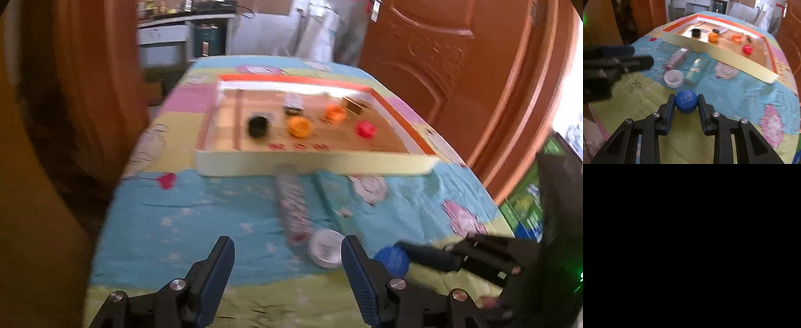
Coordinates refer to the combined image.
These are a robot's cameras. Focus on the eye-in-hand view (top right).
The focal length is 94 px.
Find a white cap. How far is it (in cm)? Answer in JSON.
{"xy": [673, 78], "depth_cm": 15.1}
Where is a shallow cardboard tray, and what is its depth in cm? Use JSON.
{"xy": [719, 53], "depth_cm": 17.8}
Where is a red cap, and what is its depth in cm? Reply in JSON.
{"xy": [747, 49], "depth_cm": 20.2}
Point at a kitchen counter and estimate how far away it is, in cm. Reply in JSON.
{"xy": [704, 0], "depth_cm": 130.6}
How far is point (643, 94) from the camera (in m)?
0.139
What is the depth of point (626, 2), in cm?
19.4
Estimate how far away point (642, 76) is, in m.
0.163
